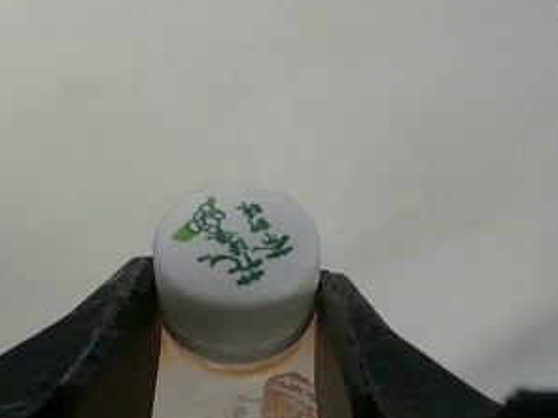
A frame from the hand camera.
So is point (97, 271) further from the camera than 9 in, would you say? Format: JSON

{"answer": true}

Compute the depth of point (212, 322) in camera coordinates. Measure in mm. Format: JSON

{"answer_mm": 127}

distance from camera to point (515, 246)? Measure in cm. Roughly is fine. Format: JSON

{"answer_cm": 66}

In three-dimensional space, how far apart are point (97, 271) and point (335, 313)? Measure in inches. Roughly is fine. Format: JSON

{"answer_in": 17}

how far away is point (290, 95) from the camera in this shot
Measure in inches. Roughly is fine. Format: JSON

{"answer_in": 24}

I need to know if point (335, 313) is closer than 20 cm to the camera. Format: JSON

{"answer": true}

